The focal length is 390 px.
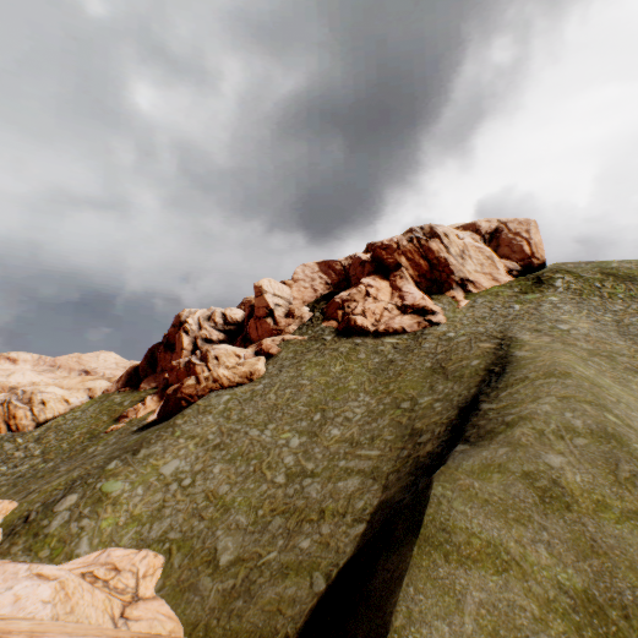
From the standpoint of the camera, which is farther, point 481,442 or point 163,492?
point 163,492

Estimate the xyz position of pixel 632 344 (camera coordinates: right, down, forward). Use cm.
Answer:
(2588, 213, 3107)

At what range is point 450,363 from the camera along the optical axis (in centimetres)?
3320

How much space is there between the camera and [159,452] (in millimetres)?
30312

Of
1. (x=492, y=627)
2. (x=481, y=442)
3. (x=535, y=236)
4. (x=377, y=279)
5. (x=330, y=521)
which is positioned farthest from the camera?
(x=535, y=236)

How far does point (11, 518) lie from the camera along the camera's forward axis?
27732mm

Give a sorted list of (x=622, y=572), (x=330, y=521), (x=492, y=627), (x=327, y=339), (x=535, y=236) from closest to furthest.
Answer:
(x=492, y=627) → (x=622, y=572) → (x=330, y=521) → (x=327, y=339) → (x=535, y=236)

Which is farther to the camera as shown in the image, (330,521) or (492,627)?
(330,521)

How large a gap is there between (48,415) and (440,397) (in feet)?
190

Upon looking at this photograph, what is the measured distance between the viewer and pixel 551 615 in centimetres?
935

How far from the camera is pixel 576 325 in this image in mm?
35527

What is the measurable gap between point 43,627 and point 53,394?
59.2 meters

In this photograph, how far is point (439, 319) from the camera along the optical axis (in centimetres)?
4375

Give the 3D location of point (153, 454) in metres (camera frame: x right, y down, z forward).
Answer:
(-12.20, 10.10, 30.10)

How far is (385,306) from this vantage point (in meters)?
47.4

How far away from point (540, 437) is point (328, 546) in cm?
1046

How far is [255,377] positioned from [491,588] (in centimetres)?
3260

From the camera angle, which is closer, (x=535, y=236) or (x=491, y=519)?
(x=491, y=519)

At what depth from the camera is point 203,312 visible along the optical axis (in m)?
65.2

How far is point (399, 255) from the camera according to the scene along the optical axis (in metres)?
52.4

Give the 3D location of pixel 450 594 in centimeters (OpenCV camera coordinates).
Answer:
(337, 702, 1002)

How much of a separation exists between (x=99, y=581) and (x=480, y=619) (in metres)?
17.1

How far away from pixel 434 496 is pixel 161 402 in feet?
138
